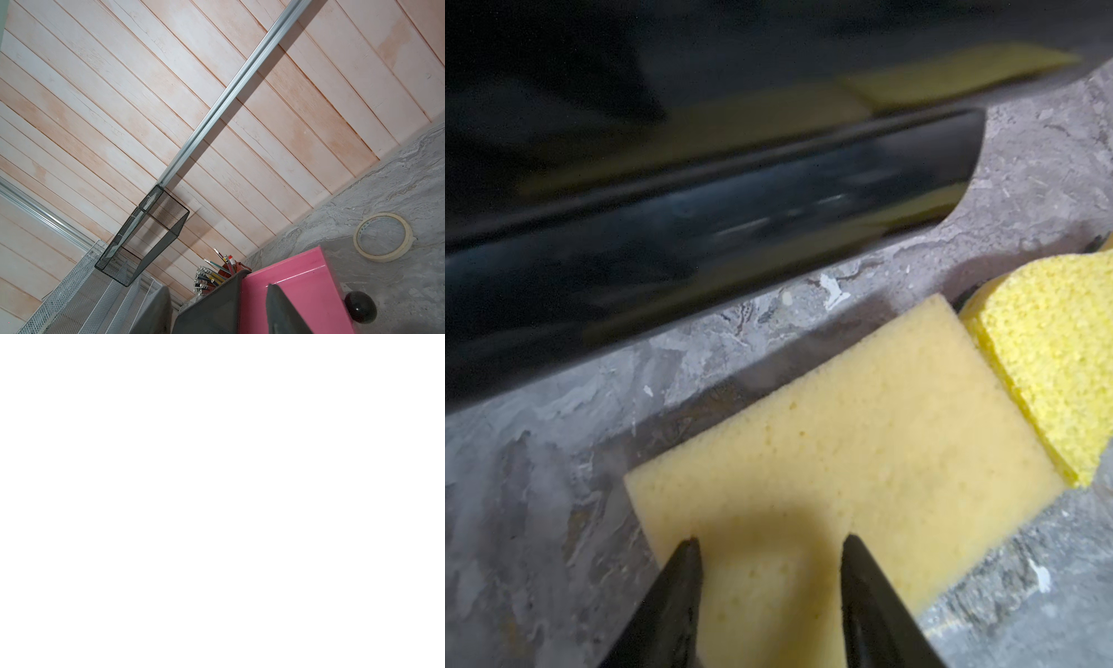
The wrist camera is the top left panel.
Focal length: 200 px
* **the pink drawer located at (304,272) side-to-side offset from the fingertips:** 12.8 centimetres to the right
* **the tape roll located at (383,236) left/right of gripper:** Right
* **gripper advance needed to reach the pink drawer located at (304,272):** 16.4 centimetres
